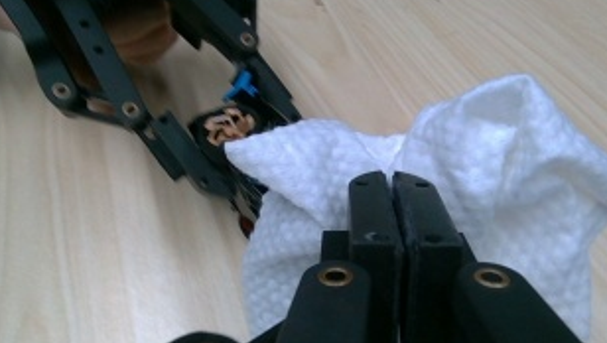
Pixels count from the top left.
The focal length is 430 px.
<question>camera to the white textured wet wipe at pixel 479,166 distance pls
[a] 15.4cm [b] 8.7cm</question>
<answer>b</answer>
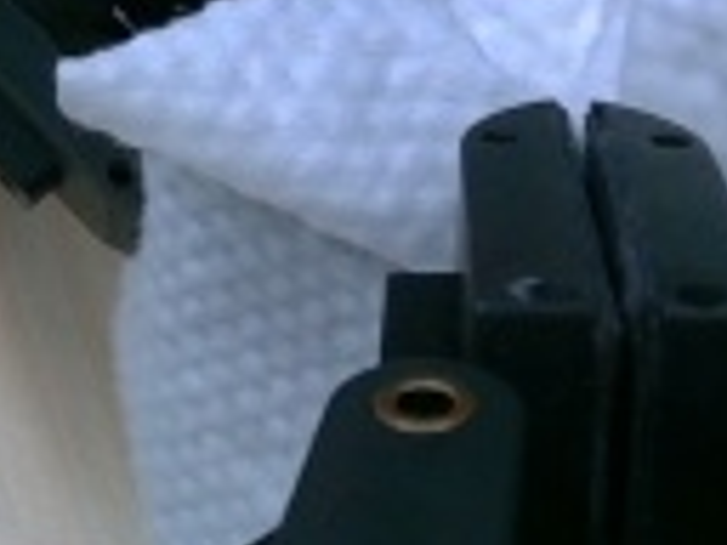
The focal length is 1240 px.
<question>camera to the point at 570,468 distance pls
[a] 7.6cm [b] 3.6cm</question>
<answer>a</answer>
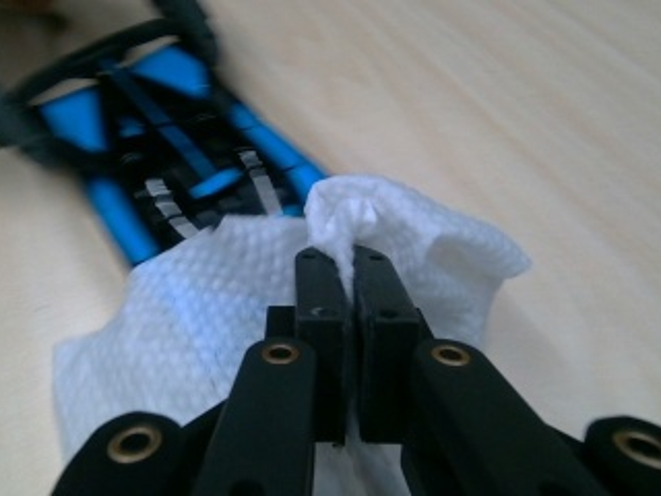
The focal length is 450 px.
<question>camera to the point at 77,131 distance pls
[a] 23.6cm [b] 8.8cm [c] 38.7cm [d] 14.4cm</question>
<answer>d</answer>
